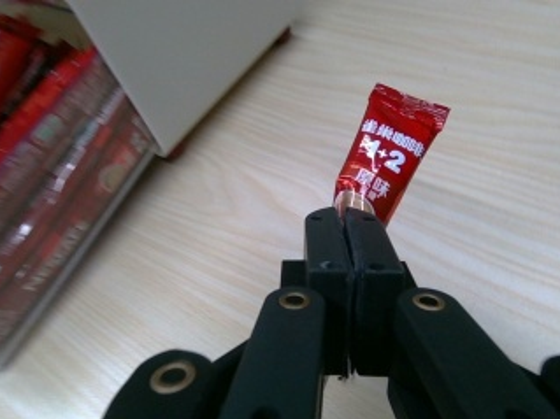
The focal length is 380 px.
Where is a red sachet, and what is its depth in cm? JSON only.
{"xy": [388, 149], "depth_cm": 11.8}
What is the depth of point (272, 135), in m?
0.23
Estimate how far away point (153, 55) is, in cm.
18.0
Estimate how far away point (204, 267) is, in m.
0.19
